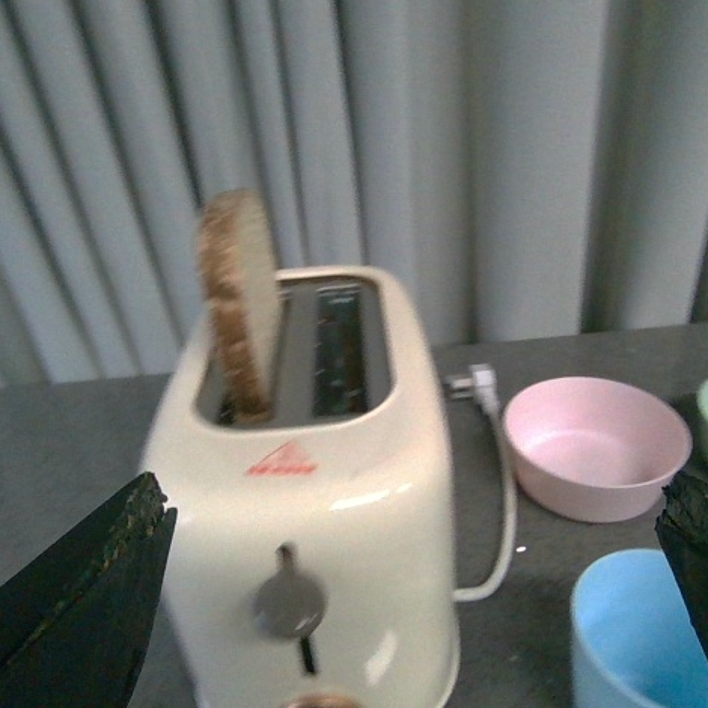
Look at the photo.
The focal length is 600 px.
Compared with the jaws, the bread slice at (237, 256) is further to the left in the image.
Horizontally, the toaster at (308, 591) falls on this side of the gripper in the photo: left
